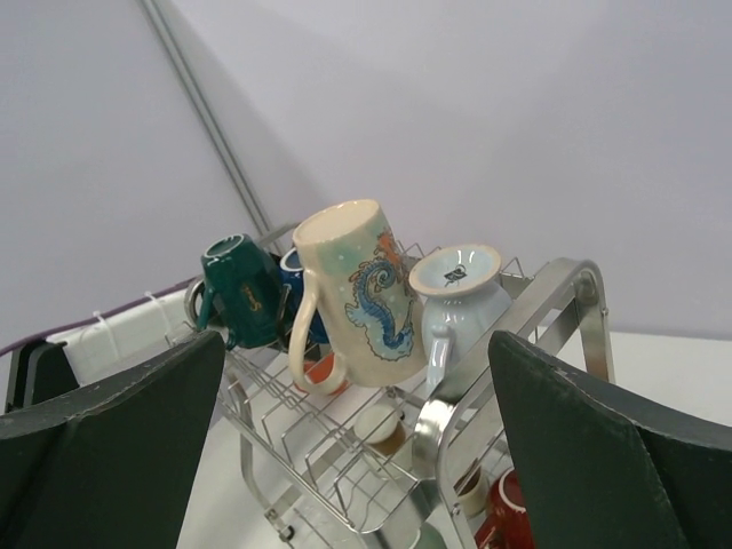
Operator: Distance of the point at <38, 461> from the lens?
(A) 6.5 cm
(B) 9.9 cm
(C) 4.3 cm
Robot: (A) 6.5 cm
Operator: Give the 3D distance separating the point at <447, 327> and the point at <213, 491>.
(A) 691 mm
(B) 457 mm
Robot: (A) 691 mm
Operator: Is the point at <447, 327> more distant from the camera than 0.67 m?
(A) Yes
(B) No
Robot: (B) No
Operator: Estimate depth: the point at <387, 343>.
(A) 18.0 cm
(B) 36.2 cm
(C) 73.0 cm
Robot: (B) 36.2 cm
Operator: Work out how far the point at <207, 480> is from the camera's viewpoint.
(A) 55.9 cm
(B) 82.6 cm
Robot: (B) 82.6 cm
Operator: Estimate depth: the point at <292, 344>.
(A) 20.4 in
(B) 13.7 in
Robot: (B) 13.7 in
